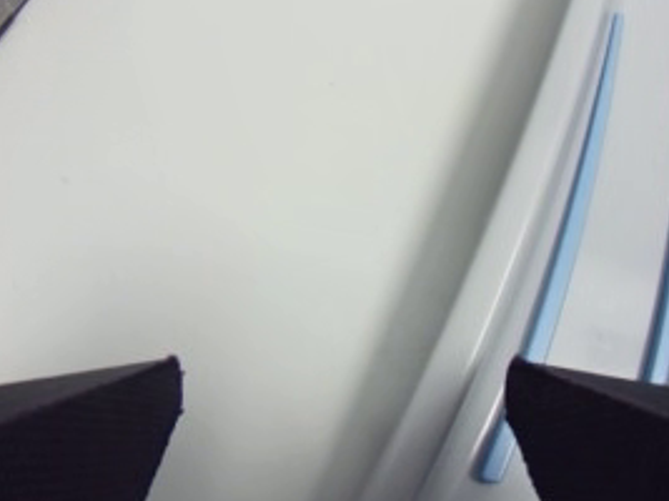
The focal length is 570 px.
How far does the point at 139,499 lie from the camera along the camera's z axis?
9.2 centimetres

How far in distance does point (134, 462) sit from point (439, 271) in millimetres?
108

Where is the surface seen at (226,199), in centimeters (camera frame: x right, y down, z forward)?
(-3.6, -1.7, 18.8)

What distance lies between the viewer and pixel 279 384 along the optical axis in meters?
0.16

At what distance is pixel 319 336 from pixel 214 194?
6.1cm

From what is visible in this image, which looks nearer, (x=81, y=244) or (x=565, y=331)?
(x=565, y=331)

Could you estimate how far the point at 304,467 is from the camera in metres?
0.15

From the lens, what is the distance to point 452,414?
11.9cm

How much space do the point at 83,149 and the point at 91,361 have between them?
84 mm

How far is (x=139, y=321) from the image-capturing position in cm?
17.6

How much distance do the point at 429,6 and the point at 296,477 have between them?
0.578ft

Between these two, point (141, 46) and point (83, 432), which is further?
point (141, 46)

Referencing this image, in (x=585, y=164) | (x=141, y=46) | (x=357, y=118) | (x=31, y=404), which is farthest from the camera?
(x=141, y=46)

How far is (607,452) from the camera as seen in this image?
0.07 meters

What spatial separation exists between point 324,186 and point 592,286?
9.1 centimetres

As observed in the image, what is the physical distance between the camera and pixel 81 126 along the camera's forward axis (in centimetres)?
20.9

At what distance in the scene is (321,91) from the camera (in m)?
0.20

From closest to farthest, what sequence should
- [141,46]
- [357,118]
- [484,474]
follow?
1. [484,474]
2. [357,118]
3. [141,46]

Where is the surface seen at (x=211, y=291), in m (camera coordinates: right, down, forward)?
(-0.039, 0.013, 0.177)

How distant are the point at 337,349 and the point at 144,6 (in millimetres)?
175

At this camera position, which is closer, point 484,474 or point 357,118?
point 484,474

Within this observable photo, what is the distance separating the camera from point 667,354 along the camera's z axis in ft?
0.48

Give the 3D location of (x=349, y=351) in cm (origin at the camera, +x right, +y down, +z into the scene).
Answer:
(0.4, 3.0, 16.5)
